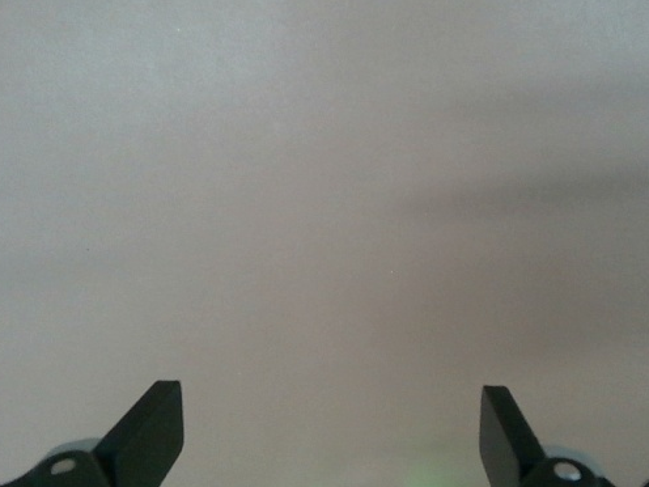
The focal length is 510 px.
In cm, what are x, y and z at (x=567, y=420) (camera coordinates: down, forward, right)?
(22.8, 63.5, 31.2)

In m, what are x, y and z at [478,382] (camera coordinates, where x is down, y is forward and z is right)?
(0.174, 0.625, 0.192)

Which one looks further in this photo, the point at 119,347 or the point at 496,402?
the point at 119,347

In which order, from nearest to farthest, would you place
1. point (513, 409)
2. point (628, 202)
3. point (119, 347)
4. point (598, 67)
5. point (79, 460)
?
point (79, 460) → point (513, 409) → point (598, 67) → point (628, 202) → point (119, 347)

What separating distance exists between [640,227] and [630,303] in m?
0.095

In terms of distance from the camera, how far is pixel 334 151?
1.791ft

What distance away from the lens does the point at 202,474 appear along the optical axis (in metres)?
0.693

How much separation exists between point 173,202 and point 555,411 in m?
0.533

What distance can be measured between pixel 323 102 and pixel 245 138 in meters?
0.093

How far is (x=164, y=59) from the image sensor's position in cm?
52.8

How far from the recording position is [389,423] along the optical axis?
0.652 m

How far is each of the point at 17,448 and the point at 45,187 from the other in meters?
0.357

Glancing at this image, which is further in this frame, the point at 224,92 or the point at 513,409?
the point at 224,92

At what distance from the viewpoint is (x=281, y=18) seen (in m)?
0.507

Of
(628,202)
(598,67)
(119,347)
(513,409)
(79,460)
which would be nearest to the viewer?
(79,460)

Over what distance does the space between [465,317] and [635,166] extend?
25.5cm

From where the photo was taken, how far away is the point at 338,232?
0.575 metres

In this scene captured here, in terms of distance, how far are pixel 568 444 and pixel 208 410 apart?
467 millimetres

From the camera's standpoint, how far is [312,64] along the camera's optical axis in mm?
519

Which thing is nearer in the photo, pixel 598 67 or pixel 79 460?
pixel 79 460

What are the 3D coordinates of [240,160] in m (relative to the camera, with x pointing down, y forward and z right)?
(-0.091, 0.556, -0.091)

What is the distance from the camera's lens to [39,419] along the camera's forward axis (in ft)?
2.231

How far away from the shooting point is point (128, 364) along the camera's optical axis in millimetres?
646
